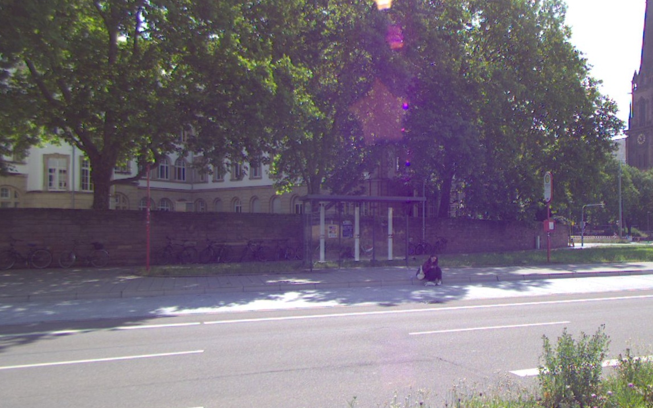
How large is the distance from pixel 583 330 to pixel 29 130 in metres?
32.2

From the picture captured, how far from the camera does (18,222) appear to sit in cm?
2257

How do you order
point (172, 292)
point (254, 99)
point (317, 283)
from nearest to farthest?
1. point (172, 292)
2. point (317, 283)
3. point (254, 99)

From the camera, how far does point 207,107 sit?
68.1 feet

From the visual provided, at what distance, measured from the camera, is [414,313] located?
10.4m

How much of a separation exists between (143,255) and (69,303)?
11377mm

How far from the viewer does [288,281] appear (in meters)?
16.2

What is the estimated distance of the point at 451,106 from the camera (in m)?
28.2

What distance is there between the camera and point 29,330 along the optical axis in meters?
10.2

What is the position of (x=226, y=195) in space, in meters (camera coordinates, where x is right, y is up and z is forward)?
(-10.73, 0.88, 63.88)

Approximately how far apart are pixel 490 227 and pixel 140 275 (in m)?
29.4

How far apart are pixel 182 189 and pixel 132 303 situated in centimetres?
5499

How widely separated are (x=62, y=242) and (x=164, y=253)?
379cm

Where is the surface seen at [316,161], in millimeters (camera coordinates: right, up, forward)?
(-435, 2086, 29405)

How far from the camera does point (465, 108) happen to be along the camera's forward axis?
32.6 metres

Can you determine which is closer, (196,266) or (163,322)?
(163,322)

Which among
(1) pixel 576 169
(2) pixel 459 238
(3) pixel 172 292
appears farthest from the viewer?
(1) pixel 576 169

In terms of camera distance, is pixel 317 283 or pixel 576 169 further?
pixel 576 169

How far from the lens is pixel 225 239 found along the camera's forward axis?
88.2 feet

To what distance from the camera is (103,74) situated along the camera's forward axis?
2142cm

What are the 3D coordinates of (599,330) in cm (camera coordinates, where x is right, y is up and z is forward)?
(405, -180, 780)

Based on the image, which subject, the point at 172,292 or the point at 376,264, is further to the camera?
the point at 376,264

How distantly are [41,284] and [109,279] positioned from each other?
1.64 metres
